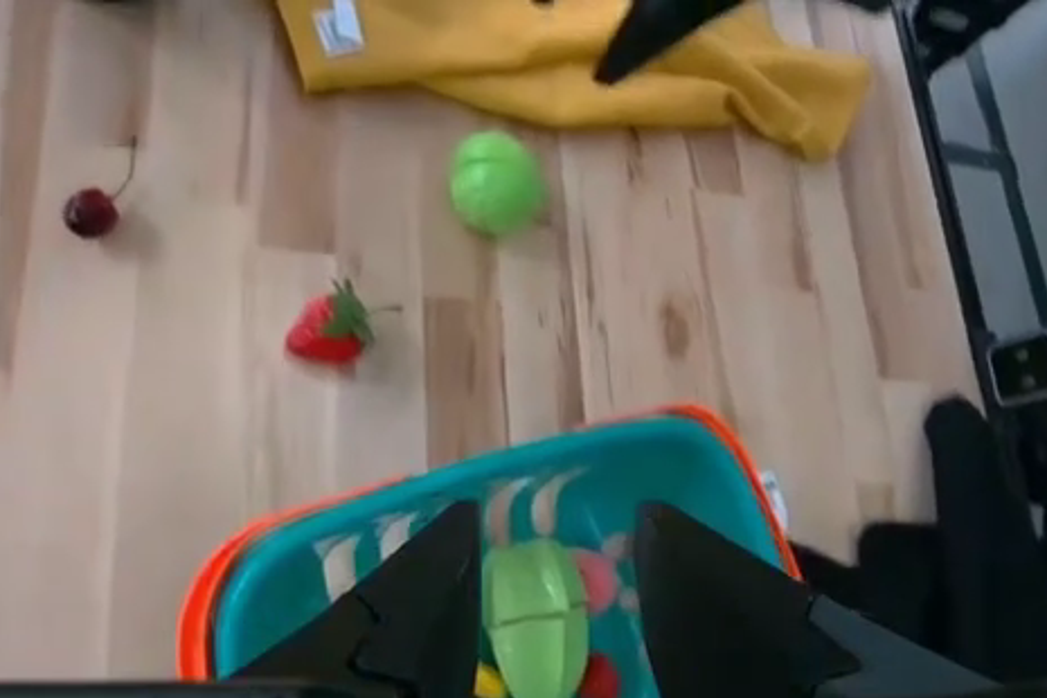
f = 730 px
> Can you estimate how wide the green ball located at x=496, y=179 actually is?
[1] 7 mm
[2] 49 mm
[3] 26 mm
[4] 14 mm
2
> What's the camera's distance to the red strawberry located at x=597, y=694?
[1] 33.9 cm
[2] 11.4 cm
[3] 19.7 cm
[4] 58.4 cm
1
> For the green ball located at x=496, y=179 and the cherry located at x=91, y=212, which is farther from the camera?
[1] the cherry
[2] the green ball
2
